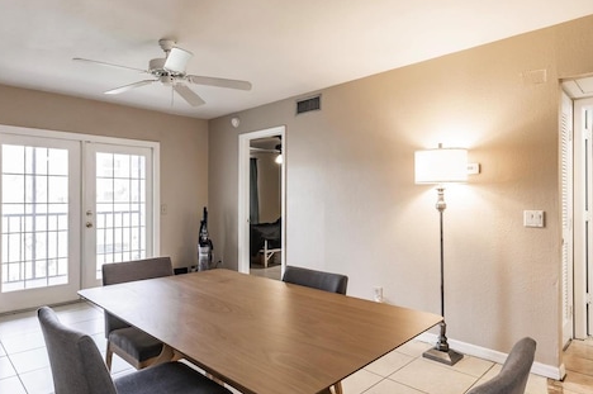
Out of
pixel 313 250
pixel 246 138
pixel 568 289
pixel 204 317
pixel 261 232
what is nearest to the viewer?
pixel 204 317

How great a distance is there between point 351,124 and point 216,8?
185 centimetres

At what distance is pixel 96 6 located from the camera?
2.27 meters

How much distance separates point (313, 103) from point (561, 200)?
8.13 ft

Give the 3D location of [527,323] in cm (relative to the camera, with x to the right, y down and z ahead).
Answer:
(167, 92, 270)

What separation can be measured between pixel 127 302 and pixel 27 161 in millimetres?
3148

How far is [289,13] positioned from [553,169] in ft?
6.89

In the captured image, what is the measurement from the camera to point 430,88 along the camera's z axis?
319cm

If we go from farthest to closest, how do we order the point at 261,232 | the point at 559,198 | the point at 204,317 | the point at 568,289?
the point at 261,232 → the point at 568,289 → the point at 559,198 → the point at 204,317

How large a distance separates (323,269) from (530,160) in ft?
7.15

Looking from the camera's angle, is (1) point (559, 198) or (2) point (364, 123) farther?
(2) point (364, 123)

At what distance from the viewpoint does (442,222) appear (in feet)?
10.0

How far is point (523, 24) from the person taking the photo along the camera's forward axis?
257cm

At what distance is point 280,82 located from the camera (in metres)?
3.84

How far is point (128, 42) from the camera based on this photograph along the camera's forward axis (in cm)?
278

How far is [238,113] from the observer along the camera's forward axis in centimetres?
511

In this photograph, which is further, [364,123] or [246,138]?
[246,138]

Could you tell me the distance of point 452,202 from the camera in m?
3.07

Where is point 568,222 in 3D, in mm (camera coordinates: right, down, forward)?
(2267, 211, 3120)

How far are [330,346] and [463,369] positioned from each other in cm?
189

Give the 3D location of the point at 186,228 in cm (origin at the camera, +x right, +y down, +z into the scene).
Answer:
(-162, 47, 539)

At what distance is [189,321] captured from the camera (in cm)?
160

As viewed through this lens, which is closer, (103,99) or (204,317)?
(204,317)
